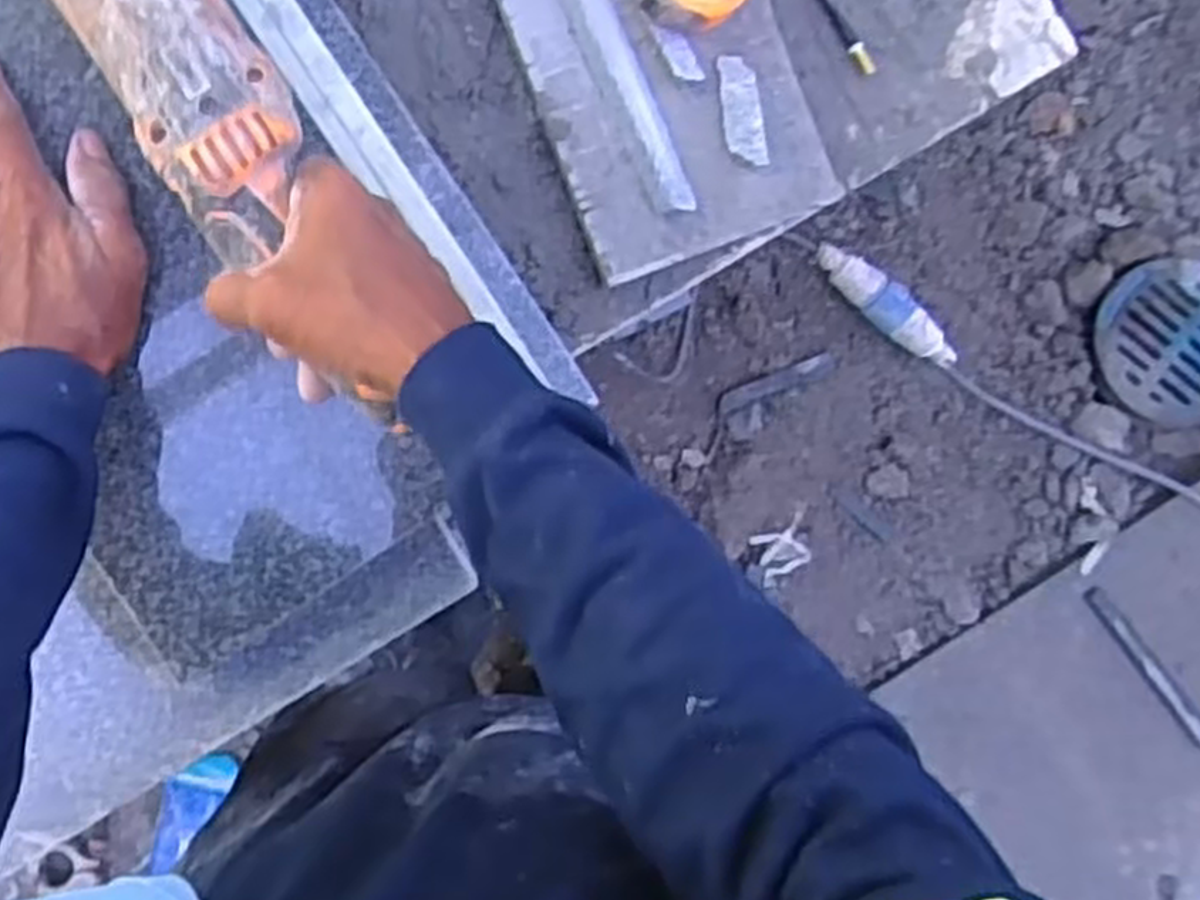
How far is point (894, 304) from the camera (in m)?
1.312
